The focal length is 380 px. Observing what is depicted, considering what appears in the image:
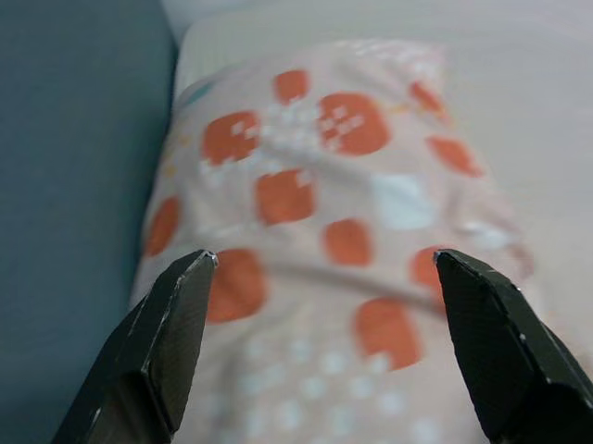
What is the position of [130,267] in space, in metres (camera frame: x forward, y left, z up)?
(0.375, 0.168, -0.046)

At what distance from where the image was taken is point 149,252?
0.341 meters

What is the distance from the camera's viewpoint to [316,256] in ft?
0.925

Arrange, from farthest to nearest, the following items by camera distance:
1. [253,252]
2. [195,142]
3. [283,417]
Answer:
[195,142]
[253,252]
[283,417]

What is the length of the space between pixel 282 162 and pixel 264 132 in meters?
0.042

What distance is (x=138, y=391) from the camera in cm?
6.8

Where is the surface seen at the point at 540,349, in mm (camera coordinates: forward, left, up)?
(69, -44, -23)

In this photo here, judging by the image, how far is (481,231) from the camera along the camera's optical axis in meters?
0.298

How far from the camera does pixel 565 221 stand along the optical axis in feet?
1.359

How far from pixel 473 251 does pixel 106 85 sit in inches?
15.22

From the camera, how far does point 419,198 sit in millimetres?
303

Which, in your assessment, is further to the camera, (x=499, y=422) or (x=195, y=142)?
(x=195, y=142)

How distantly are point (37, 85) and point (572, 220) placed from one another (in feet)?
1.710

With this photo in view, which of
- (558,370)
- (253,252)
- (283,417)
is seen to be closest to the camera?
(558,370)

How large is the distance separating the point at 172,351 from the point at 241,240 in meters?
0.223

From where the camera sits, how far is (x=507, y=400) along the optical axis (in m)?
0.074

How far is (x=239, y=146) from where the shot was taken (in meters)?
0.352

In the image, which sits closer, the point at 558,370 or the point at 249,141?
the point at 558,370

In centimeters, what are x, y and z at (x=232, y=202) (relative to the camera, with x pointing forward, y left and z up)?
(32.4, 5.7, 1.6)

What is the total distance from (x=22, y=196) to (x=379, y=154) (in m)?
0.265

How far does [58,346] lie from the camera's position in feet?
0.835

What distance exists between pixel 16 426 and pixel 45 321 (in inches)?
2.39

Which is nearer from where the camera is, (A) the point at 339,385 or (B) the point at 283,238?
(A) the point at 339,385
